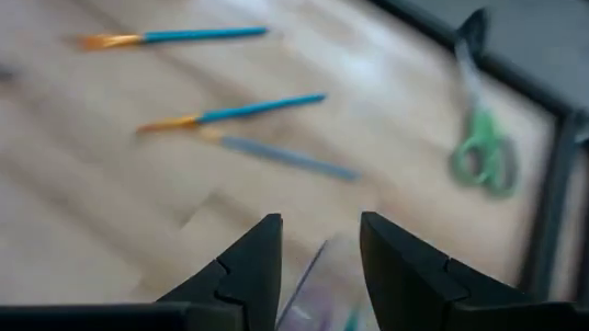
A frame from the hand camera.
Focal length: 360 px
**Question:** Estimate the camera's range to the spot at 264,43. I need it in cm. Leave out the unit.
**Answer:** 39.1

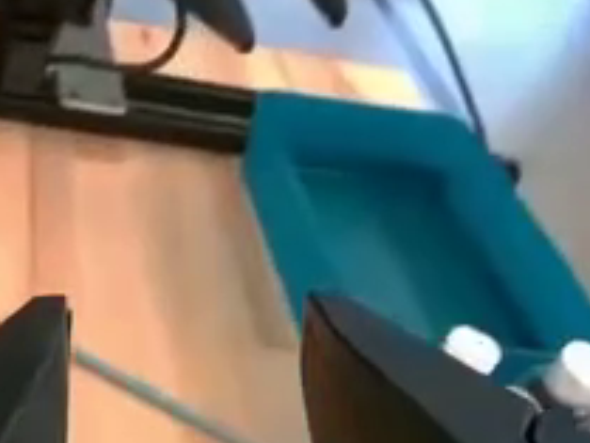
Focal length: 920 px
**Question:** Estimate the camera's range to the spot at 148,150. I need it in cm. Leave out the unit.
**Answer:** 70.6

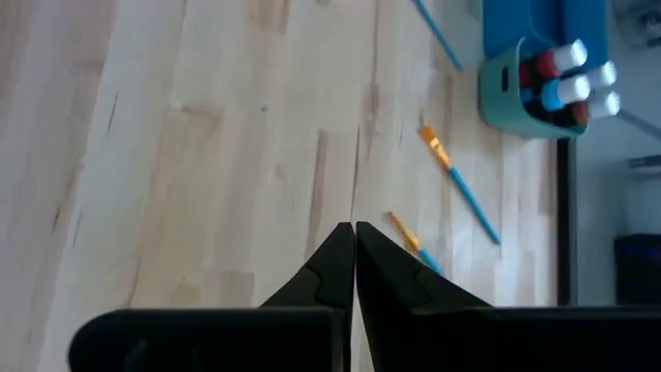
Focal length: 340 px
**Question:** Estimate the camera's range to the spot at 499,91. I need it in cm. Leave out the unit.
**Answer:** 40.5

